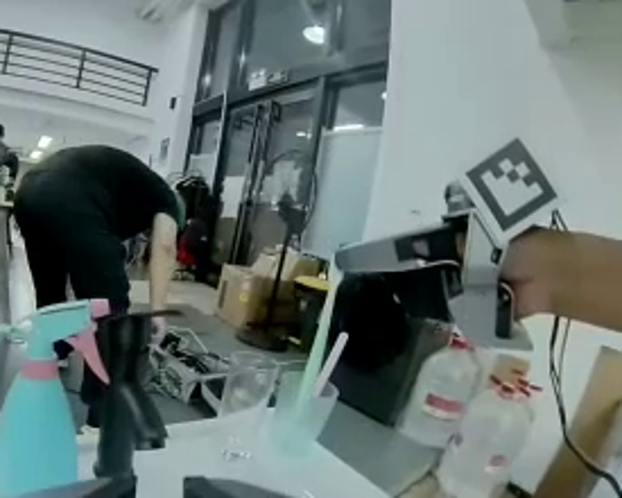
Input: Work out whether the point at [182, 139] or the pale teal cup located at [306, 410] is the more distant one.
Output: The point at [182, 139].
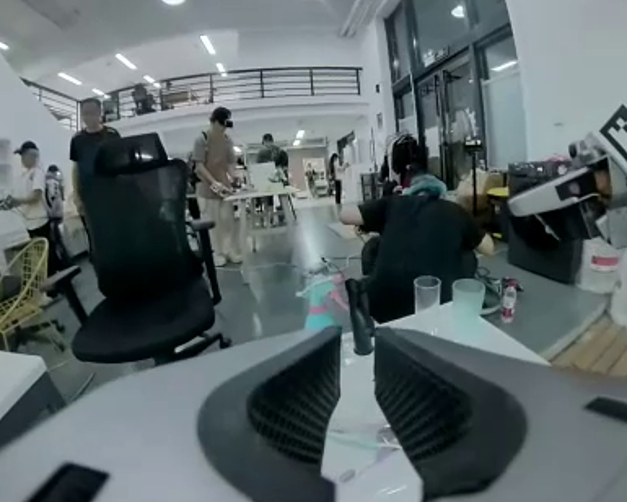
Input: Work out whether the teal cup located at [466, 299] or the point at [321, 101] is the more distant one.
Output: The point at [321, 101].
